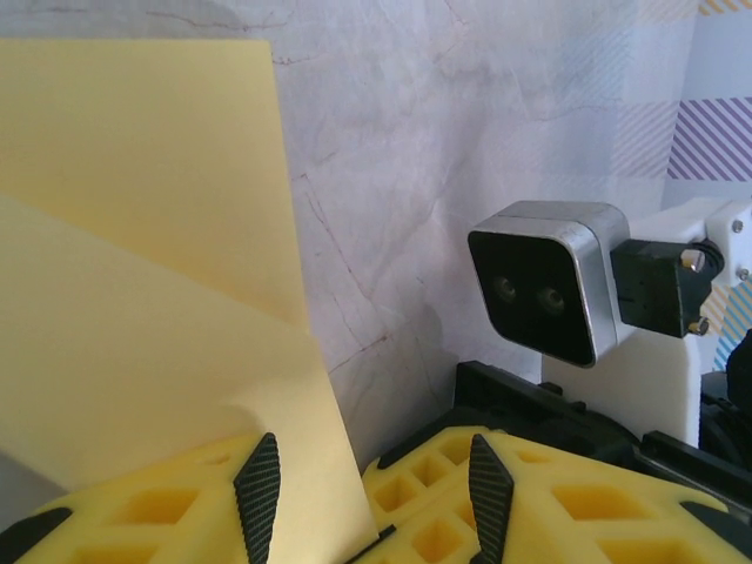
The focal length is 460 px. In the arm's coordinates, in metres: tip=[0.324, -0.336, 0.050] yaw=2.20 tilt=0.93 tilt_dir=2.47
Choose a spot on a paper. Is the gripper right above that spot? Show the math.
Paper: pixel (139, 361)
Spot straight below the gripper: (287, 418)
Gap right in the picture: about -0.031 m
Gap up in the picture: about 0.025 m
Picture right, in the arm's axes = (cos(yaw), sin(yaw)) = (cos(2.20), sin(2.20)) = (-0.589, 0.808)
Picture up, in the arm's axes = (-sin(yaw), cos(yaw)) = (-0.808, -0.589)
Move = gap right * picture right + gap up * picture up = -0.031 * (-0.589, 0.808) + 0.025 * (-0.808, -0.589) = (-0.002, -0.040) m
New position = tip + move = (0.324, -0.336) + (-0.002, -0.040) = (0.322, -0.376) m
Distance to move = sqrt((-0.002)^2 + (-0.040)^2) = 0.040 m
Lined up (within 0.02 m)? 0.040 >= 0.02, so no
